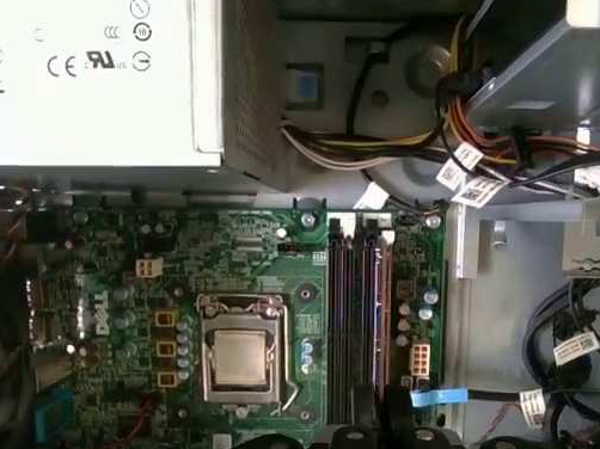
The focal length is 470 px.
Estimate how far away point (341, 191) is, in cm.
28.0
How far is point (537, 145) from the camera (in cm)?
26.5
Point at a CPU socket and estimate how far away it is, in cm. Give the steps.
Pixel: (245, 360)
Edge pixels: (241, 293), (246, 404)
Size in pixels = sqrt((246 - 241)^2 + (404 - 293)^2) = 111 px
True size ≈ 6.7 cm
Depth = focal length * true size / size in pixels = 470 * 6.7 / 111 = 28.4 cm
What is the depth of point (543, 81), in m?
0.17
